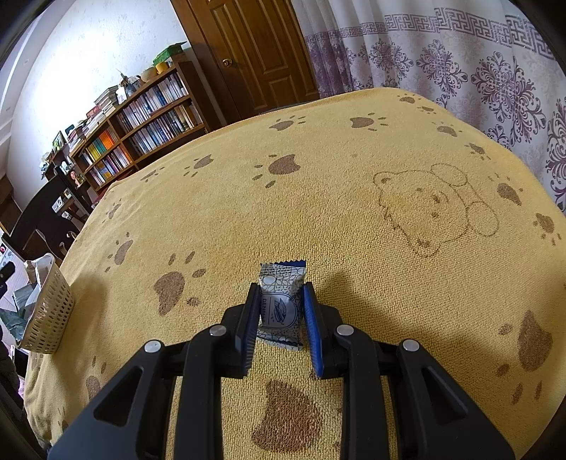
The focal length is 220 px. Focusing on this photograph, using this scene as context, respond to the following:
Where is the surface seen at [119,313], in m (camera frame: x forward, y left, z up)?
(0.172, 0.173, -0.085)

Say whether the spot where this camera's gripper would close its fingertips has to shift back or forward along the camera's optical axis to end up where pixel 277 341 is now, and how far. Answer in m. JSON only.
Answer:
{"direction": "back", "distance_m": 0.021}

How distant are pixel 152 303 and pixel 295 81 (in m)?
1.672

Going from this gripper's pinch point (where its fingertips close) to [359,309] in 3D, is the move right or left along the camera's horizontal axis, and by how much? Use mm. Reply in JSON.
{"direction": "right", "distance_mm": 45}

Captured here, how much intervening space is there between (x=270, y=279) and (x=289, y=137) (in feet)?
0.790

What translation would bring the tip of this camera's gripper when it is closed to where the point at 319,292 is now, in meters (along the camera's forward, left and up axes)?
(0.003, -0.023, -0.001)

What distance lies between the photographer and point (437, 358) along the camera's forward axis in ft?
0.261

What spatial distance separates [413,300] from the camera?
10.7 cm

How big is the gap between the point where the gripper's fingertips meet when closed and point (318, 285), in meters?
0.023

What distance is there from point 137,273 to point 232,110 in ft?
5.475

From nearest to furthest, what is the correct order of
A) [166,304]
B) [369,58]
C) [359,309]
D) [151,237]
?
1. [359,309]
2. [166,304]
3. [151,237]
4. [369,58]

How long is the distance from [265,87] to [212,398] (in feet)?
5.741

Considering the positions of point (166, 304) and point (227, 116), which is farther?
point (227, 116)

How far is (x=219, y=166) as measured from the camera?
299mm

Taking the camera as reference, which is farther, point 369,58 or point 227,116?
point 227,116

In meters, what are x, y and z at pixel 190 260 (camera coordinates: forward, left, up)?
(0.189, 0.085, -0.025)

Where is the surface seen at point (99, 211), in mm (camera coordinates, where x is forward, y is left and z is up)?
(374, 427, 52)

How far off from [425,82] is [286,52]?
48.68 inches

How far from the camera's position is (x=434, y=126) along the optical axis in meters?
0.216

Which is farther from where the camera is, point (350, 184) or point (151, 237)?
point (151, 237)

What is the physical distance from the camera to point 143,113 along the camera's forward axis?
1.294 metres

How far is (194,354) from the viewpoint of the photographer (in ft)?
0.205

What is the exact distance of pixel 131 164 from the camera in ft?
5.130

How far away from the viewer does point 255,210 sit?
206 mm

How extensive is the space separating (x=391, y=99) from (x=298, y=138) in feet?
0.681

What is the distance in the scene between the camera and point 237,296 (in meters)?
0.149

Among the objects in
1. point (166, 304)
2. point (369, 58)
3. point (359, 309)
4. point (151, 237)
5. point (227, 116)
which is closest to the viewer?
point (359, 309)
